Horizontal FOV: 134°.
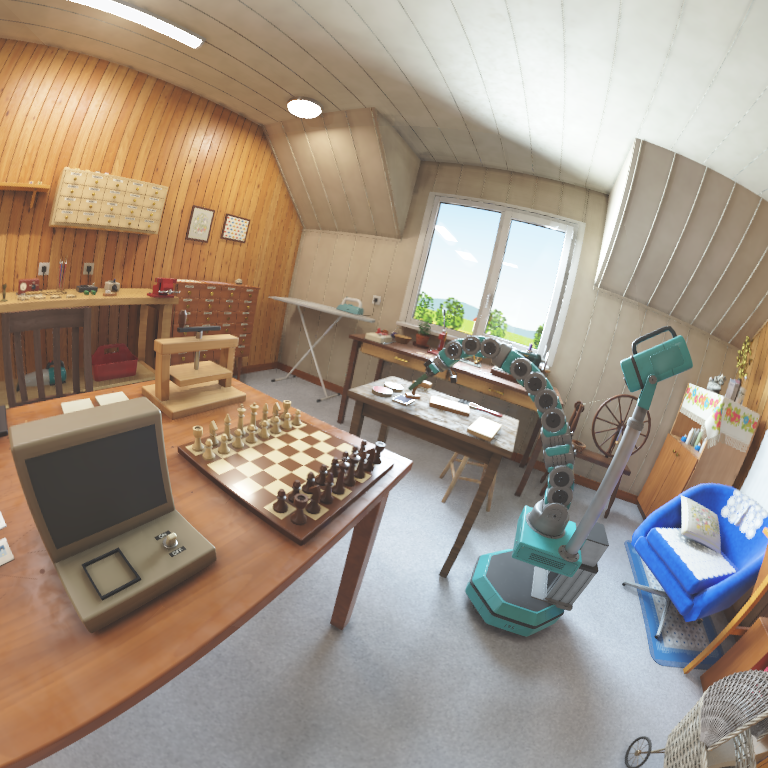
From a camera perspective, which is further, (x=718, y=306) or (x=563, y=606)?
(x=718, y=306)

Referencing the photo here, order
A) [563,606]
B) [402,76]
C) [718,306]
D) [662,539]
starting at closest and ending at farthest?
[563,606] < [662,539] < [402,76] < [718,306]

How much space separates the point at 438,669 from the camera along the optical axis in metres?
0.85

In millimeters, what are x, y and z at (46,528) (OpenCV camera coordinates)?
(-399, 171, 212)

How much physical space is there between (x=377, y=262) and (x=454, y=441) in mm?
2349

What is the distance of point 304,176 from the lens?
8.853ft

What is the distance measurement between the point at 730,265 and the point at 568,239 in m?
1.41

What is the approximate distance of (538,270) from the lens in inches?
277.10

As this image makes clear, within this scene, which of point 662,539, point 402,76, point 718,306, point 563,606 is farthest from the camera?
point 718,306

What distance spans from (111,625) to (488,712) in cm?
115.9

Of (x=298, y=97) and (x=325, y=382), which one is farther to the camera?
(x=325, y=382)

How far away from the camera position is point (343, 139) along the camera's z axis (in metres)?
2.18

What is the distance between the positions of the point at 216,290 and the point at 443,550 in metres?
2.48

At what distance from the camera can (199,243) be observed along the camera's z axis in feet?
7.66

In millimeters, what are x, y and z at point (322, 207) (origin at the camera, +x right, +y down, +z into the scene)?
(-627, -1799, 2984)

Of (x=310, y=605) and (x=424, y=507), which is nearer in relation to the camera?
(x=310, y=605)

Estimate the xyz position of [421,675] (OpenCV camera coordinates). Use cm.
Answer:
(13.0, 101.2, 82.1)

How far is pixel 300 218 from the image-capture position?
3245 millimetres

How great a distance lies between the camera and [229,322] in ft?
8.60

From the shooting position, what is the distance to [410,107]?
1.75m

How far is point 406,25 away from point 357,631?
266.0 centimetres

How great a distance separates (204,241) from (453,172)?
7.658 ft

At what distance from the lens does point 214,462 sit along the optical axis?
0.57 m
